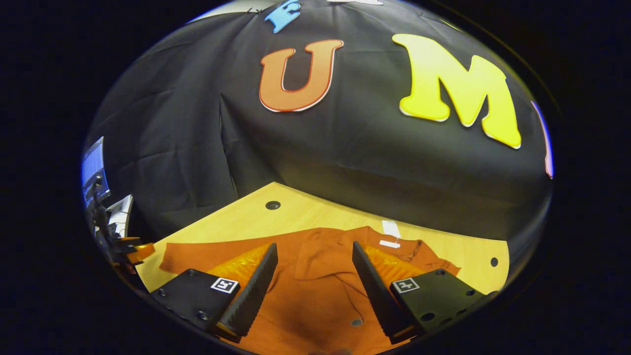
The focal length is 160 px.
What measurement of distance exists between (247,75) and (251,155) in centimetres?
37.2

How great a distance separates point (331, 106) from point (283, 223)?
401 mm

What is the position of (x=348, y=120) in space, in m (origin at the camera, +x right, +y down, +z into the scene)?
(0.083, -0.178, 0.370)

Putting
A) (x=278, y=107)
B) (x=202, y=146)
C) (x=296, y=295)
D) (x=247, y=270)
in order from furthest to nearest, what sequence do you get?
1. (x=202, y=146)
2. (x=278, y=107)
3. (x=296, y=295)
4. (x=247, y=270)

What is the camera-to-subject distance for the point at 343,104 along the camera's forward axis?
1.177ft

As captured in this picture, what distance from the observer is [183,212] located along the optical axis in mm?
643

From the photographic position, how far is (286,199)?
56.7cm

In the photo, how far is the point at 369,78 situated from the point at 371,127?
0.148m

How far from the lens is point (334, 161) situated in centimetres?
44.6

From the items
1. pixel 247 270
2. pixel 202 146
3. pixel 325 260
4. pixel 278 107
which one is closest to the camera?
pixel 247 270

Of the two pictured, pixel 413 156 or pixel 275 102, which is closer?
pixel 413 156

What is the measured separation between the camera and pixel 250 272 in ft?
0.290

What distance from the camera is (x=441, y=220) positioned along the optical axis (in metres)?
0.350

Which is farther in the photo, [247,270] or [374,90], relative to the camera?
[374,90]

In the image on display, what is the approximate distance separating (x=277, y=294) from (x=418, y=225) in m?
0.450

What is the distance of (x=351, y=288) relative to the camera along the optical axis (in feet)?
0.769

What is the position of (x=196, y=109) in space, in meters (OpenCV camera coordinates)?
(-0.476, -0.325, 0.423)

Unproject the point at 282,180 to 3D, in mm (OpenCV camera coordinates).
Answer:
(-135, -4, 614)

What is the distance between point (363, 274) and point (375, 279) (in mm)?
28

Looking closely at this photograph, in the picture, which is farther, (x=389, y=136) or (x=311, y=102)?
(x=311, y=102)

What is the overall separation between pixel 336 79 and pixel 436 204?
0.468 metres

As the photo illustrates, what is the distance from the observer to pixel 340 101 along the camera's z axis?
0.360m

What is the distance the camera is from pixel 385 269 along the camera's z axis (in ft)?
0.299
